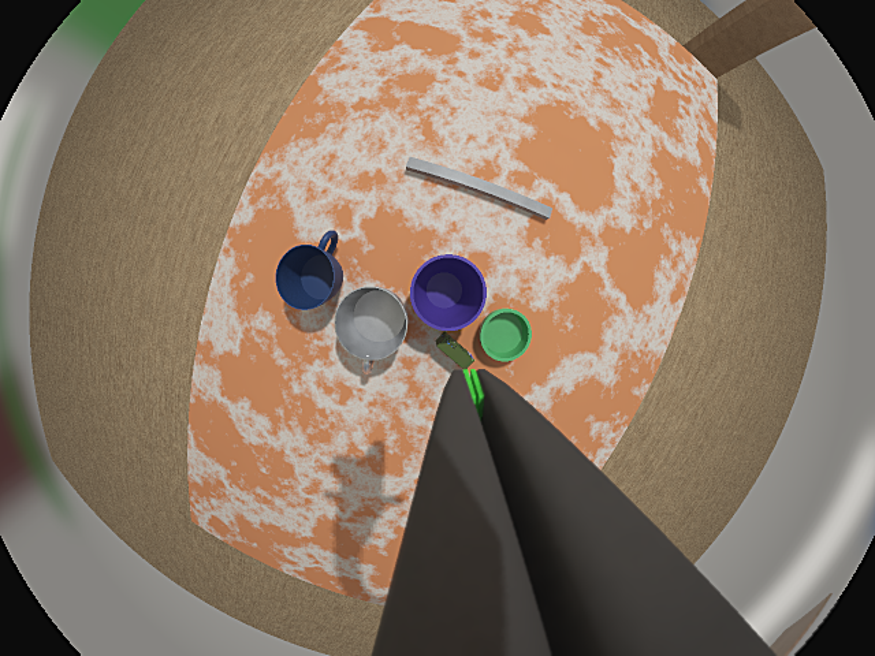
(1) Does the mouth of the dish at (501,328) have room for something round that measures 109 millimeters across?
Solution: No
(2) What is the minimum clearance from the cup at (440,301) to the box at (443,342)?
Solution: 17 millimeters
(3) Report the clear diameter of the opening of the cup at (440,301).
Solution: 83 millimeters
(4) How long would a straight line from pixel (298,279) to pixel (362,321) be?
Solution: 116 millimeters
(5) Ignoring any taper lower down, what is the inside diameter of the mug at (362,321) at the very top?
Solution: 87 millimeters
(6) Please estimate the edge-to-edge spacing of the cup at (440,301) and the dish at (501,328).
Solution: 28 millimeters
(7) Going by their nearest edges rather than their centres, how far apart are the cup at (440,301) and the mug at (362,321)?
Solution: 10 millimeters
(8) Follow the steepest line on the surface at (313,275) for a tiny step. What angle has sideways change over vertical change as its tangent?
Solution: 90 deg
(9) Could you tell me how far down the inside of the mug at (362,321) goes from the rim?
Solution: 73 millimeters
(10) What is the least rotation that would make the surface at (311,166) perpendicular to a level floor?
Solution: 90 deg
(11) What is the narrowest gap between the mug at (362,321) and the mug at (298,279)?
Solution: 18 millimeters
